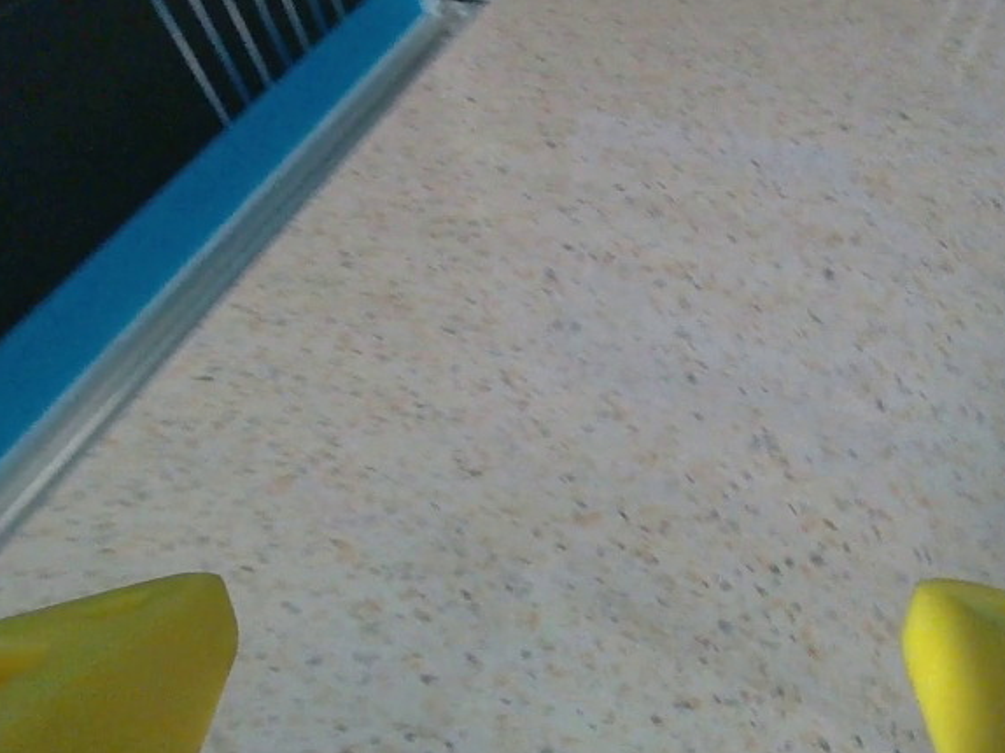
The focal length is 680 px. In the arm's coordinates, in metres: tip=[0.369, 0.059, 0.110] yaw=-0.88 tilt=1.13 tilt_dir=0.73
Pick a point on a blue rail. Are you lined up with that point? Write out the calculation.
Blue rail: at (186, 242)
Going straight down, the gripper lands at: (591, 735)
Gap right in the image ~ -0.210 m
Gap up in the image ~ 0.234 m
Image right, in the arm's axes = (cos(yaw), sin(yaw)) = (cos(-0.88), sin(-0.88)) = (0.637, -0.771)
Image up, in the arm's axes = (-sin(yaw), cos(yaw)) = (0.771, 0.637)
Move = gap right * image right + gap up * image up = -0.210 * (0.637, -0.771) + 0.234 * (0.771, 0.637) = (0.047, 0.311) m
New position = tip + move = (0.369, 0.059) + (0.047, 0.311) = (0.416, 0.370) m
Length of the move = sqrt(0.047**2 + 0.311**2) = 0.315 m
Lined up (within 0.02 m)? 0.315 >= 0.02, so no
